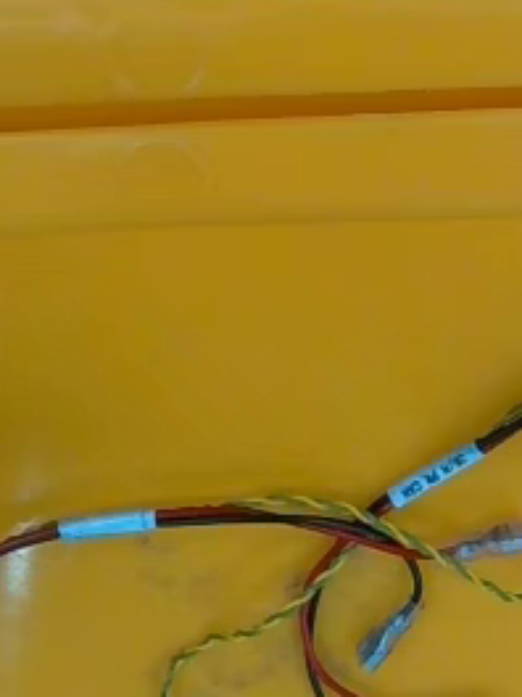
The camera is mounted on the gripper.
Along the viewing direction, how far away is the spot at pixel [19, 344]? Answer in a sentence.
The spot at pixel [19, 344] is at a depth of 226 mm.
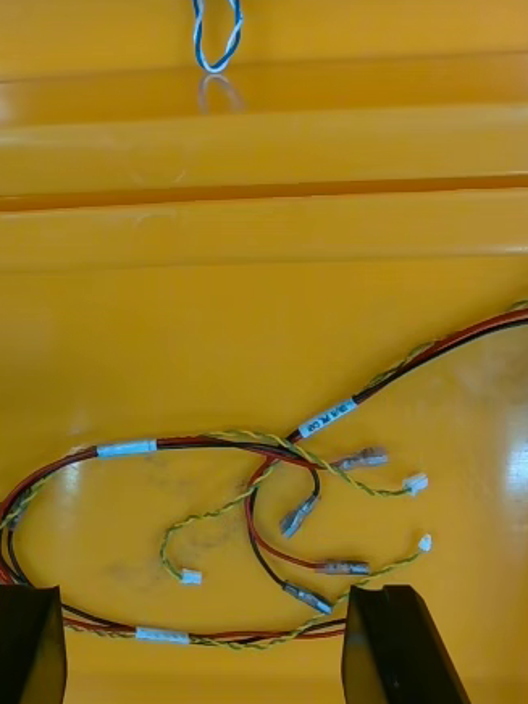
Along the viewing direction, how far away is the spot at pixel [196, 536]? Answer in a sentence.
The spot at pixel [196, 536] is at a depth of 268 mm.
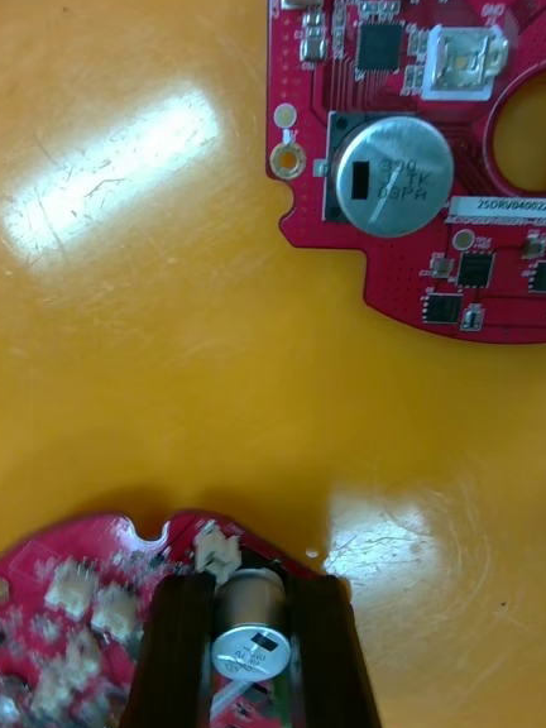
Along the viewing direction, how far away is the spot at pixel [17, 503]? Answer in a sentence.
The spot at pixel [17, 503] is at a depth of 116 mm.
